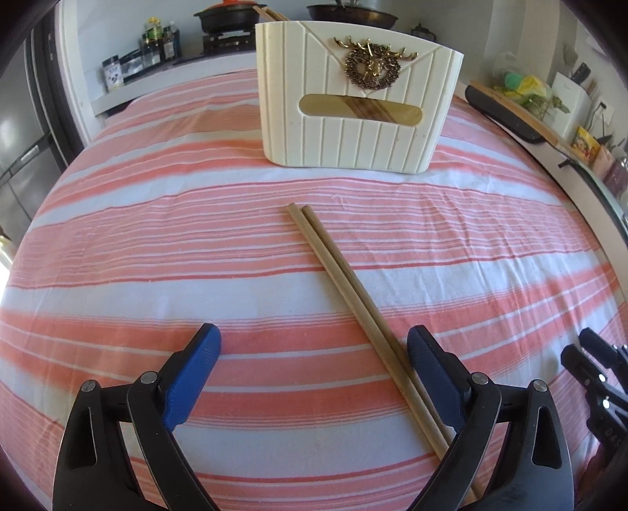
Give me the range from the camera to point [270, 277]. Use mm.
134 millimetres

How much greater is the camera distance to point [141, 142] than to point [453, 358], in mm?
155 millimetres

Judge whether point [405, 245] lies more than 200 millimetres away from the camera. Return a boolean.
False

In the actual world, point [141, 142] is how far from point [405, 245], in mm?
330 millimetres

